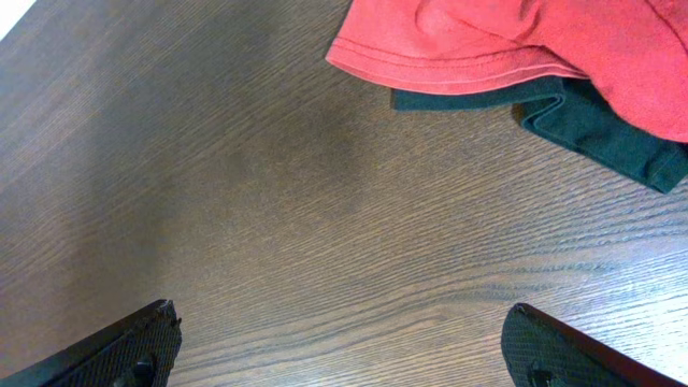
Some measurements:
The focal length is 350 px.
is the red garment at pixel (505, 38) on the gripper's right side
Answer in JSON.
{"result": true}
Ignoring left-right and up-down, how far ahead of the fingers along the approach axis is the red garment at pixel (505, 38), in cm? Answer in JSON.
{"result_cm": 14.0}
